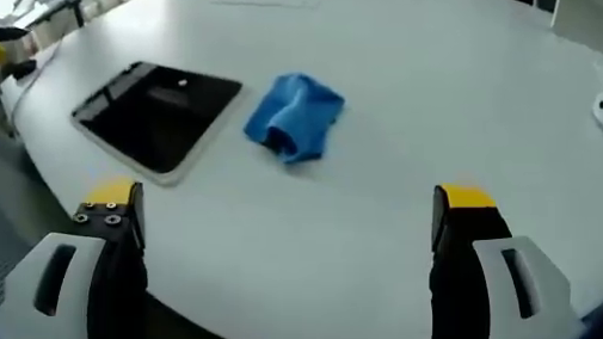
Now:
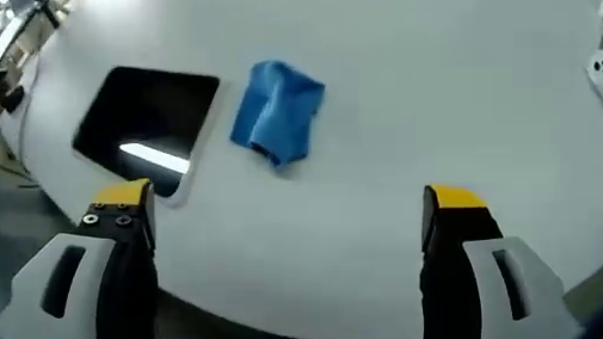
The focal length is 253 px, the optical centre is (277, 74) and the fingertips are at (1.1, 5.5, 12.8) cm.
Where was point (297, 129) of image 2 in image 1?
[315, 132]
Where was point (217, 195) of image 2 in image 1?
[219, 182]
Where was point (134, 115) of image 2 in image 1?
[145, 101]
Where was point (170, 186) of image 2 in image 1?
[170, 163]
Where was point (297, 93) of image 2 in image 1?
[318, 100]
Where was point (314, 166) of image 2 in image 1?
[328, 169]
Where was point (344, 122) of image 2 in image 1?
[360, 134]
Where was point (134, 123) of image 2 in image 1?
[143, 107]
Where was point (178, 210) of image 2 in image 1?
[171, 190]
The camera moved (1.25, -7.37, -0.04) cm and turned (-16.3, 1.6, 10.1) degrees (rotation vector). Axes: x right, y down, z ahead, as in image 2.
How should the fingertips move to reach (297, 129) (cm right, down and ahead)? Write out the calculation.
Same point in image 1: (315, 132)
Lens distortion: small
Corrected for the turn = (315, 132) rotated by (16.3, -1.6, -10.1) degrees = (310, 53)
Shift in y = 53 - 129 = -76 px
Pixels from centre = 53 - 74 = -21 px
Depth = (focal length · move down - pixels from centre · move ahead) / shift = (253 · (-7.37) - (-21) · (-0.04)) / (-76) = (-1864.61 - 0.84) / (-76) = -1865.45 / (-76) = 24.5 cm
Right of the camera ≈ 2.0 cm
Down from the camera ≈ 5.5 cm
Offset = (right, down, depth) - fingertips = (2.0, 5.5, 24.5) - (1.1, 5.5, 12.8) = (0.9, 0.0, 11.7) cm
Between the fingers? no
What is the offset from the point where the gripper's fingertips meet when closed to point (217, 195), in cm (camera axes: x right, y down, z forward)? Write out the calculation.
Same point in image 1: (219, 182)
Lens distortion: large, but it has little effect on this depth
Corrected for the turn = (219, 182) rotated by (16.3, -1.6, -10.1) degrees = (229, 113)
Shift in y = 113 - 195 = -82 px
Pixels from centre = 113 - 74 = 39 px
Depth = (focal length · move down - pixels from centre · move ahead) / shift = (253 · (-7.37) - 39 · (-0.04)) / (-82) = (-1864.61 - (-1.56)) / (-82) = -1863.05 / (-82) = 22.7 cm
Right of the camera ≈ -5.9 cm
Down from the camera ≈ 12.1 cm
Offset = (right, down, depth) - fingertips = (-5.9, 12.1, 22.7) - (1.1, 5.5, 12.8) = (-7.0, 6.6, 9.9) cm
Between the fingers? no
